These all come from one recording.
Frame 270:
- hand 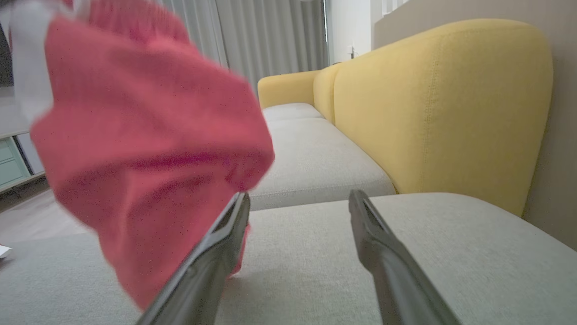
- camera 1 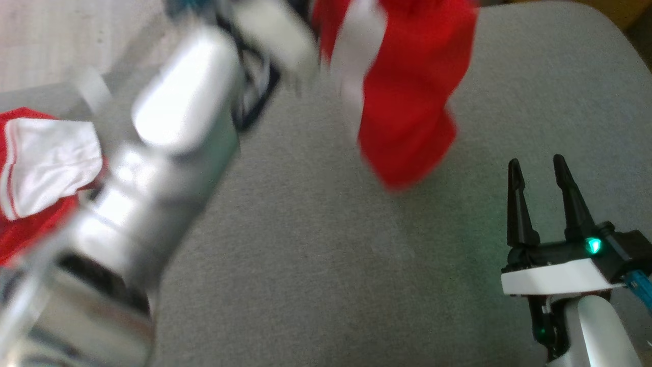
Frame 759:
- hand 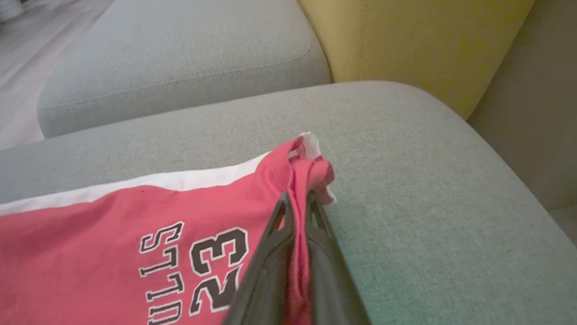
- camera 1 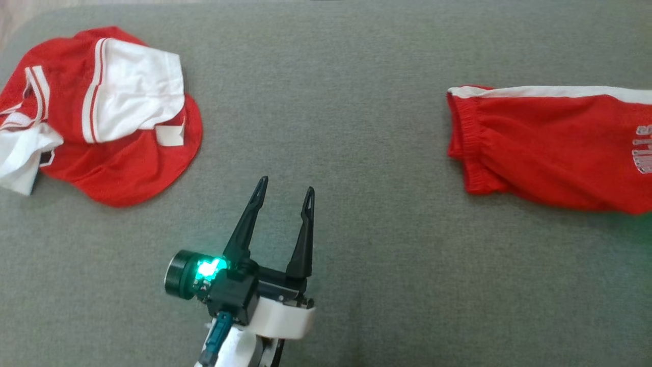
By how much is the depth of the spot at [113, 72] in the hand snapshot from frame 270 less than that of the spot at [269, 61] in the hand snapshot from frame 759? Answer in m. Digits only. 0.27
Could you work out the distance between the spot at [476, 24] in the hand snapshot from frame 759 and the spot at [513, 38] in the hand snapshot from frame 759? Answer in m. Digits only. 0.09
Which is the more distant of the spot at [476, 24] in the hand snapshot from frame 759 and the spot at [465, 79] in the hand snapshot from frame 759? spot at [465, 79] in the hand snapshot from frame 759
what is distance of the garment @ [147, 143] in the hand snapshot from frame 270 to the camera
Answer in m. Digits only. 0.17
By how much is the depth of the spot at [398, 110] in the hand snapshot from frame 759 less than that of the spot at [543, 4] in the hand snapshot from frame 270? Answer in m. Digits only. 0.25
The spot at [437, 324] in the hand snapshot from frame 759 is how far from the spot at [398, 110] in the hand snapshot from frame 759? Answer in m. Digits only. 0.21
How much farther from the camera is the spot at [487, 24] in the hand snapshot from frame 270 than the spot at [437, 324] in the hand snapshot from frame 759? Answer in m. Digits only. 0.37
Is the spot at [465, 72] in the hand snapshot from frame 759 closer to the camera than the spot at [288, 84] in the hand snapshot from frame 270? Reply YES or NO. YES.
